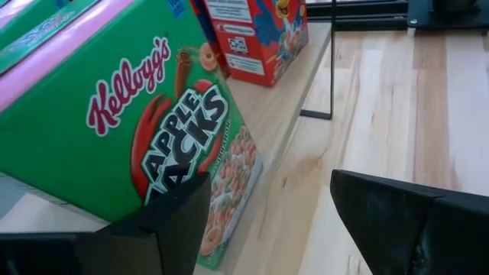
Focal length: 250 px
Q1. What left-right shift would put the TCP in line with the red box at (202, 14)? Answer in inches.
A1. left by 1.7

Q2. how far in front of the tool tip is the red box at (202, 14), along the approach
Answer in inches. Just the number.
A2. 4.4

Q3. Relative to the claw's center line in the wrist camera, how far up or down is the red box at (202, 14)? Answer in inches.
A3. up by 3.2

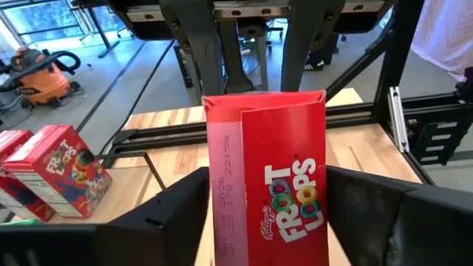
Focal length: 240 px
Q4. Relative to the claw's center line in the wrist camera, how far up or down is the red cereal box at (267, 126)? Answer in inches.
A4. up by 1.2

